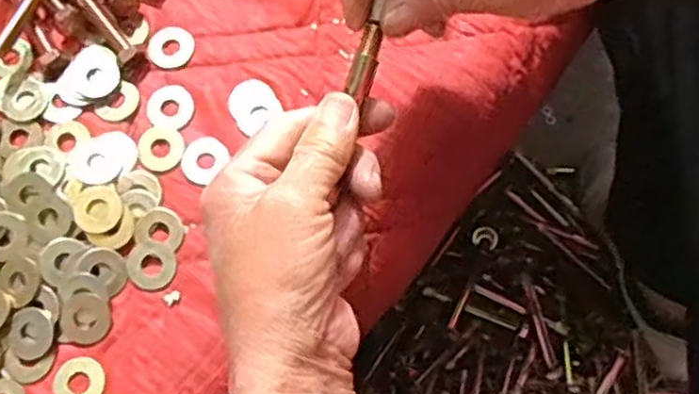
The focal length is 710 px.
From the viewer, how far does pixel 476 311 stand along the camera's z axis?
686mm

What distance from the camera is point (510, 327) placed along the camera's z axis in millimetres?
681

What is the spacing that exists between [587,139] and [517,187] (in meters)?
0.096

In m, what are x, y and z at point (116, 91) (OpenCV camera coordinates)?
(-0.125, -0.056, 0.381)

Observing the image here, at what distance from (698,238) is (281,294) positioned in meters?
0.356

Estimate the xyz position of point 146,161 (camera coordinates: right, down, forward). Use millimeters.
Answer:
(-106, -18, 370)

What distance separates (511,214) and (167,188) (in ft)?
1.605

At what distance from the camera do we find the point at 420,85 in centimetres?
38.0

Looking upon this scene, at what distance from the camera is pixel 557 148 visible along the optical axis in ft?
2.751

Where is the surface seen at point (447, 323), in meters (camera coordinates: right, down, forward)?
(0.093, 0.121, 0.680)

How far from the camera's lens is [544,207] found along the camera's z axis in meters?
0.785

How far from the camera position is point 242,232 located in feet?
0.865

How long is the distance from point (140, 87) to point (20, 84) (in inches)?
2.61

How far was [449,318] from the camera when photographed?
0.682 metres

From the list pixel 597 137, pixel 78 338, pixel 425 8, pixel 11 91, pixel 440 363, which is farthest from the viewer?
pixel 597 137

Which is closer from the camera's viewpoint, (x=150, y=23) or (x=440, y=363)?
(x=150, y=23)

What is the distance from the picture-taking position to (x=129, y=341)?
34.6 cm

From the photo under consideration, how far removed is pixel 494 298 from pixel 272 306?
47.6 cm

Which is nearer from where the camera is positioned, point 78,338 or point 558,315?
point 78,338

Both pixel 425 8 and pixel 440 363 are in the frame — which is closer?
pixel 425 8

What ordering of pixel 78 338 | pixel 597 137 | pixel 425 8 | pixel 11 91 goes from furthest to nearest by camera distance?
pixel 597 137, pixel 11 91, pixel 78 338, pixel 425 8

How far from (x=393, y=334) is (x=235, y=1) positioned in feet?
1.256

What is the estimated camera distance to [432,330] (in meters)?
0.678
